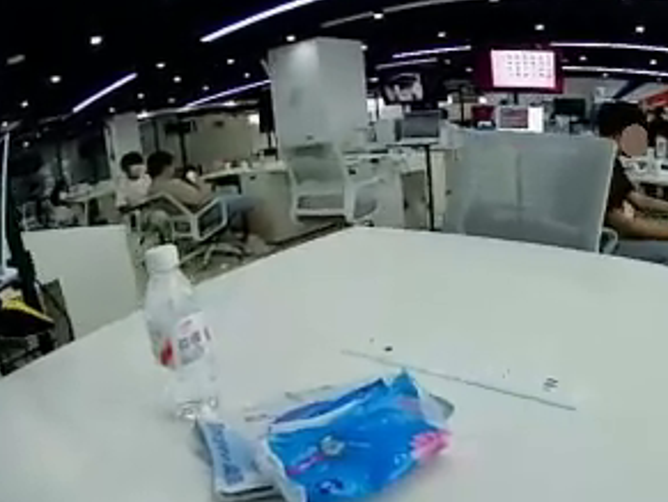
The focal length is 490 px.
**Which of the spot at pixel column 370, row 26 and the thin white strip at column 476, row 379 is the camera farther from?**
the spot at pixel column 370, row 26

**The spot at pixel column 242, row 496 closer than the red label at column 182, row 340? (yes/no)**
yes

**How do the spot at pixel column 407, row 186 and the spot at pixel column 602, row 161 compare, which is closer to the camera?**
the spot at pixel column 602, row 161

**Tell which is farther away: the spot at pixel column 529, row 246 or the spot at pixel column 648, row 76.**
the spot at pixel column 648, row 76

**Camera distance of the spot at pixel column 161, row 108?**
584.7 centimetres

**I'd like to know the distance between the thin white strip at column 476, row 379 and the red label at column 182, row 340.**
31.1 centimetres

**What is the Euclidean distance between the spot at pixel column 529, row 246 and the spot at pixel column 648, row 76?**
573.1 centimetres

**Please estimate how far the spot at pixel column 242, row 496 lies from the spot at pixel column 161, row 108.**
625.8 centimetres

